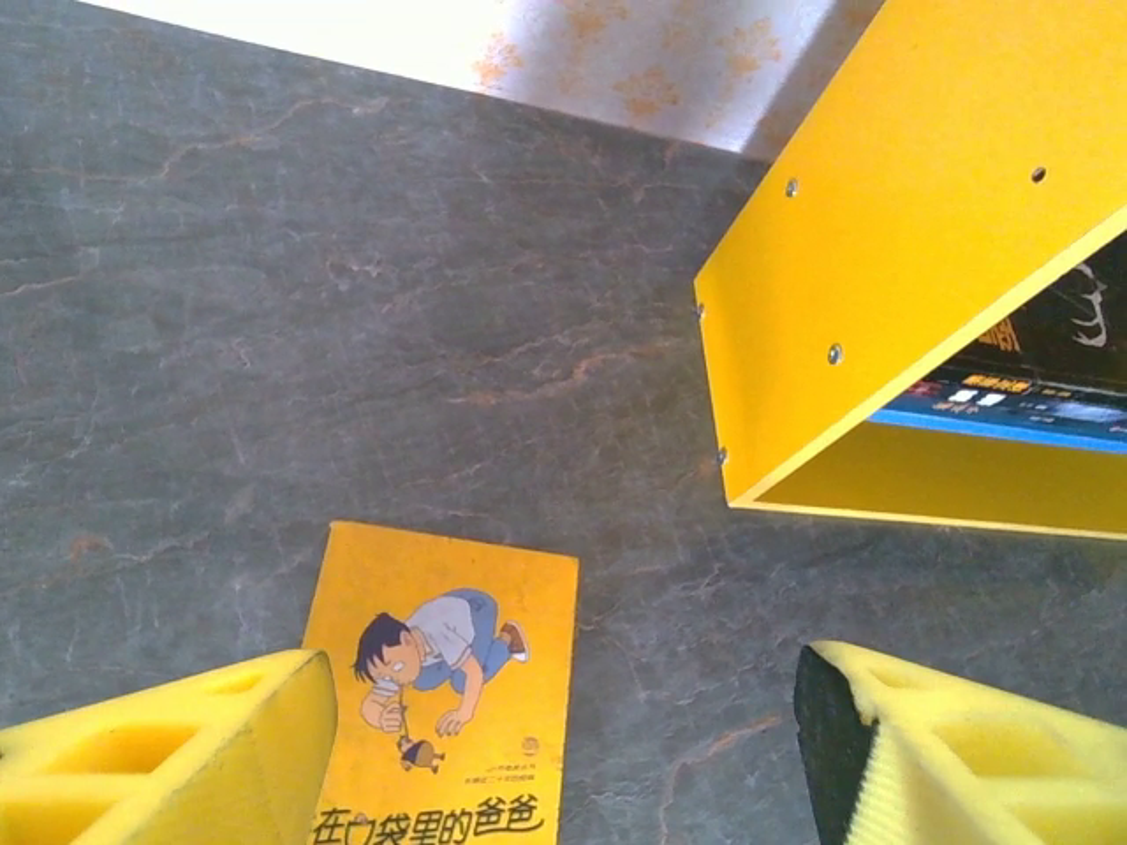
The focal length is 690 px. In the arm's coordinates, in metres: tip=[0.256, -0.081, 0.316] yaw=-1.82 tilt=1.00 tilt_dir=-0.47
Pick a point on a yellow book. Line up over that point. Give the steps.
Yellow book: at (444, 632)
Spot straight below the gripper: (384, 777)
Offset right in the image ≈ 0.023 m
Offset up in the image ≈ 0.071 m
Image right, in the arm's axes = (cos(yaw), sin(yaw)) = (cos(-1.82), sin(-1.82)) = (-0.247, -0.969)
Image up, in the arm's axes = (-sin(yaw), cos(yaw)) = (0.969, -0.247)
Move = offset right · image right + offset up · image up = 0.023 · (-0.247, -0.969) + 0.071 · (0.969, -0.247) = (0.063, -0.040) m
Goal = tip + move = (0.256, -0.081) + (0.063, -0.040) = (0.319, -0.121) m
Length of the move = √(0.063² + (-0.040)²) = 0.075 m
Lined up already (within 0.02 m)? 0.075 ≥ 0.02, so no
